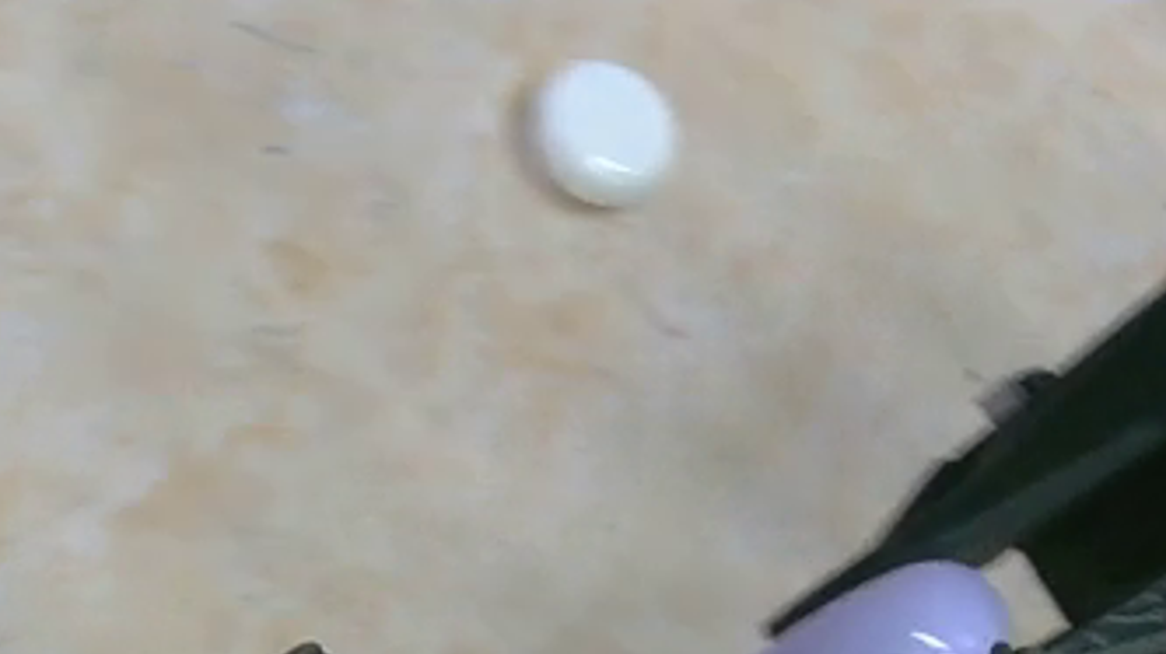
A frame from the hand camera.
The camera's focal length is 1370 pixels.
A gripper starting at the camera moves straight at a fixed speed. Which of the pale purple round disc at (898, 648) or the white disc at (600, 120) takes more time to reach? The white disc.
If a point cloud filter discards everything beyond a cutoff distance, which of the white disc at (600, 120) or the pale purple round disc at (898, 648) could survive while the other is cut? The pale purple round disc.
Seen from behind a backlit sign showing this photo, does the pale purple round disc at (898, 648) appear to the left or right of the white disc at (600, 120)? Left.
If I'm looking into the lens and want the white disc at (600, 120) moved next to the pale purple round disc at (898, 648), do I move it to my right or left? Left.
